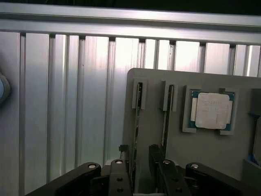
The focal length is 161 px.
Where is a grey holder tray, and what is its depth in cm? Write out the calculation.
Pixel: (195, 154)
Opposite edges: (124, 129), (252, 138)
Size in pixels = sqrt((252 - 124)^2 + (138 - 129)^2) = 128 px
Real size ≈ 16.3 cm
Depth = focal length * real size / size in pixels = 161 * 16.3 / 128 = 20.5 cm
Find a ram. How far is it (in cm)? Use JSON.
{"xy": [138, 118], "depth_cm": 19.2}
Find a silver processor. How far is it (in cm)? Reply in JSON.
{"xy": [212, 111], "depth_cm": 18.6}
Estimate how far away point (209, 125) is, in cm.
18.8
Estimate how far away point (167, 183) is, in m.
0.081
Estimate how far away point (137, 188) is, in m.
0.207
